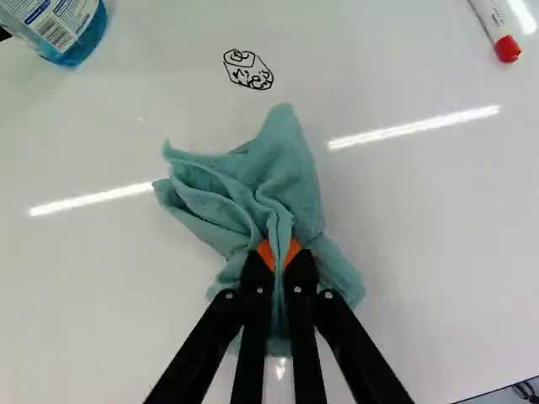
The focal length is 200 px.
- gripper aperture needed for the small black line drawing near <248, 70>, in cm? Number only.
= 6.6
